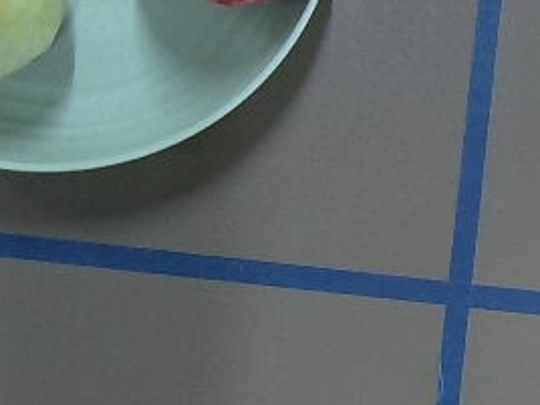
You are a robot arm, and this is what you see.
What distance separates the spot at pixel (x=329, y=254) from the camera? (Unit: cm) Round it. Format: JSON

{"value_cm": 40}

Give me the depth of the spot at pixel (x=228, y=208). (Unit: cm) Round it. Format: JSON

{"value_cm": 40}

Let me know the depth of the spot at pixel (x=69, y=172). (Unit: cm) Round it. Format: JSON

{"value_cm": 41}

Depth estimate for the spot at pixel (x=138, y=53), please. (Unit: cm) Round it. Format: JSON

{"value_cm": 41}

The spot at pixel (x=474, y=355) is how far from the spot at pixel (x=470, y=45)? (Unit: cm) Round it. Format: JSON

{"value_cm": 14}

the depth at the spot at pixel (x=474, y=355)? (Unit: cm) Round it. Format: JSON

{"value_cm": 39}

